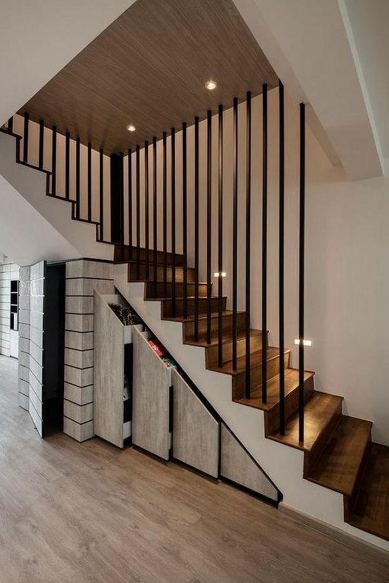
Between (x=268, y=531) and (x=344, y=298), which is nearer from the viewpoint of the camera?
(x=268, y=531)

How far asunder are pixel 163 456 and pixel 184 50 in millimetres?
2998

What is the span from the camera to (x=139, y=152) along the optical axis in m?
3.50

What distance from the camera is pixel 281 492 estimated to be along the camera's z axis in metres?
1.90

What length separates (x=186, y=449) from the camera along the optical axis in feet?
7.53

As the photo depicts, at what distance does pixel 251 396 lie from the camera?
83.3 inches

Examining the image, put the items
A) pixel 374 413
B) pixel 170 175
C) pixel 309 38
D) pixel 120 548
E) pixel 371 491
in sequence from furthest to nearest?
pixel 170 175, pixel 374 413, pixel 371 491, pixel 120 548, pixel 309 38

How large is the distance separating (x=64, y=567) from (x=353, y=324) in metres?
2.66

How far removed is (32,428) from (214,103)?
12.0 ft

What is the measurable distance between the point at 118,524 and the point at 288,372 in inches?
71.5

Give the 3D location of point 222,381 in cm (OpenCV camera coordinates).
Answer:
(20, 67, 210)

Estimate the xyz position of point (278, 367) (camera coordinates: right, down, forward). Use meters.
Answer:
(0.78, 0.72, 2.69)

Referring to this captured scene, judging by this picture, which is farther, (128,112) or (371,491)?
(128,112)

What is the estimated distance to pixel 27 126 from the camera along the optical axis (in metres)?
2.48

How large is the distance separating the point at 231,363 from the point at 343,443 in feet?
3.32

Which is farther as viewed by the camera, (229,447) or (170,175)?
(170,175)

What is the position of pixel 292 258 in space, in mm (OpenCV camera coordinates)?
(976, -317, 2911)

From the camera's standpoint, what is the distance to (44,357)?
2809 millimetres

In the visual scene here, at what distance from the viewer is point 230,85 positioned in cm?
224

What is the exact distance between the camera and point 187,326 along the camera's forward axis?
239cm

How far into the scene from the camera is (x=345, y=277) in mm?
2650

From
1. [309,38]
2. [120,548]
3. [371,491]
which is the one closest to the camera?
[309,38]

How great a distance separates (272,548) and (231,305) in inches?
88.5
